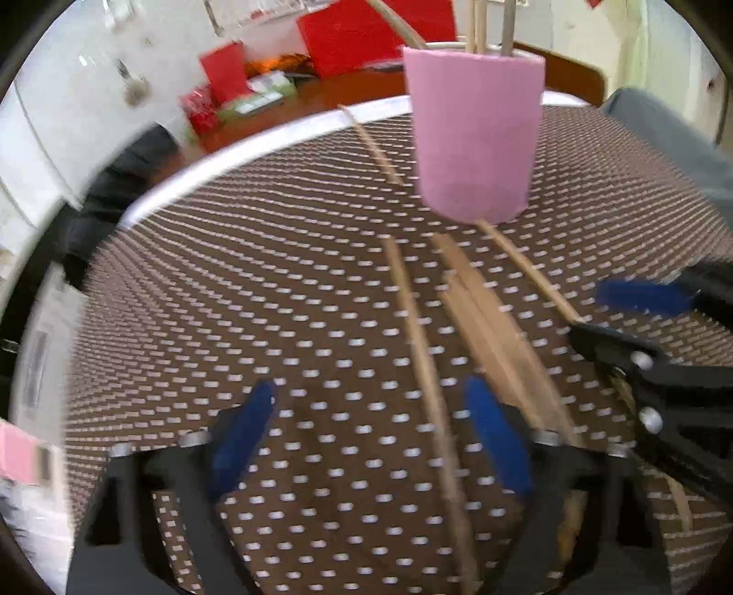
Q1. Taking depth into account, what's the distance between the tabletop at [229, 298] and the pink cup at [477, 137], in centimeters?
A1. approximately 17.6 cm

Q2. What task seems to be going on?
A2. Putting wooden sticks into a cup

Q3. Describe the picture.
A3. Black grippers with blue tips reach over a brown table covering with white marks, where thin wooden sticks lie near a pink cup holding more sticks.

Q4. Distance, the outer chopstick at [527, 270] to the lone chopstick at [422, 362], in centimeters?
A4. approximately 8.2 cm

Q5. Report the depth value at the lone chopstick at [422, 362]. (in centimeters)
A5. approximately 12.8 cm

